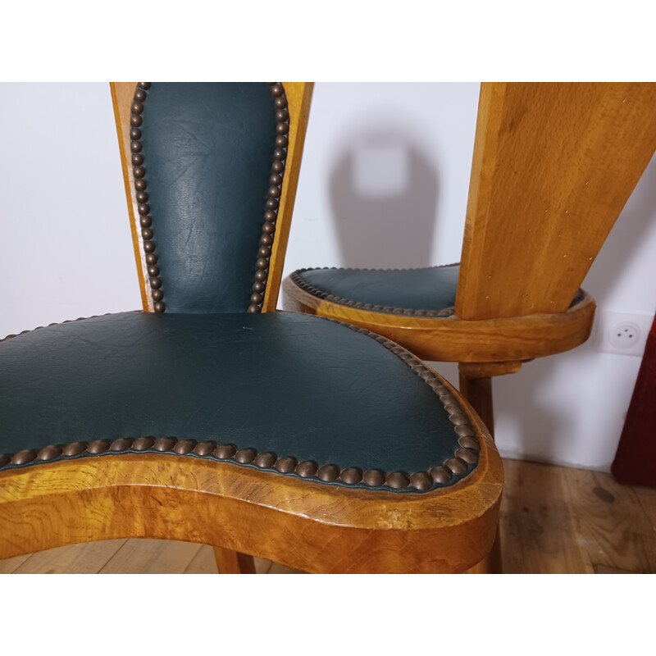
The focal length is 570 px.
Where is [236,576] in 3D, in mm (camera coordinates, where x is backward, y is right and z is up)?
(-409, -66, -178)

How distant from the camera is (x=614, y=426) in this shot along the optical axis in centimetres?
128

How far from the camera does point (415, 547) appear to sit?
1.15ft

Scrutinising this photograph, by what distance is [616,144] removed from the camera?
511mm

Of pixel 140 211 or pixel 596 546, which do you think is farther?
pixel 596 546

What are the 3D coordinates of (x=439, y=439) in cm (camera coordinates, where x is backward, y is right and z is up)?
(-39, 8, -8)

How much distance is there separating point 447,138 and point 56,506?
3.35 ft

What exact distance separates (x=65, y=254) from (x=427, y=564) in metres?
1.45

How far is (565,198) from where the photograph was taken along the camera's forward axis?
0.54 meters

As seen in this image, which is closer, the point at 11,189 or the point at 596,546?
the point at 596,546

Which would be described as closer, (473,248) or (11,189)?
(473,248)

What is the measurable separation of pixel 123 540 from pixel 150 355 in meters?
0.74

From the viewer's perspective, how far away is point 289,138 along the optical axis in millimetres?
655

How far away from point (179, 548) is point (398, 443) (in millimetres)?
818

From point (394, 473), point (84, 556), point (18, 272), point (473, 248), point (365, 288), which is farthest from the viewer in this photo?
point (18, 272)

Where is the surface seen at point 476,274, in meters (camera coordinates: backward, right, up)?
(-0.58, 0.15, 0.05)

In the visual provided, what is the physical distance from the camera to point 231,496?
1.23 feet

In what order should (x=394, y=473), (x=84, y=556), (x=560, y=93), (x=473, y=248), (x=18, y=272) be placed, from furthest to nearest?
(x=18, y=272) > (x=84, y=556) > (x=473, y=248) > (x=560, y=93) > (x=394, y=473)

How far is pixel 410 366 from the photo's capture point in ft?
1.63

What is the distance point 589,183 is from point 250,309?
1.24 feet

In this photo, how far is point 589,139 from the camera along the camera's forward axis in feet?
1.66

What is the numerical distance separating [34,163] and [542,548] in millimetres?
1479

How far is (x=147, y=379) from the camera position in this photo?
0.44 meters
